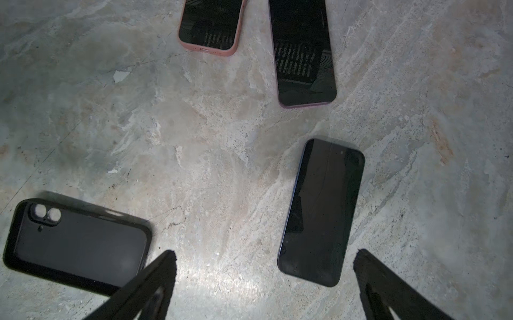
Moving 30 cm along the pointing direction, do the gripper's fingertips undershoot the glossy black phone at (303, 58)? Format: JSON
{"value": false}
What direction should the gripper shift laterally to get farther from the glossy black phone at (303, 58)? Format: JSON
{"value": "left"}
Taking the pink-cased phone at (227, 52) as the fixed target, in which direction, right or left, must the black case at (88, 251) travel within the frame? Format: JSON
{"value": "right"}
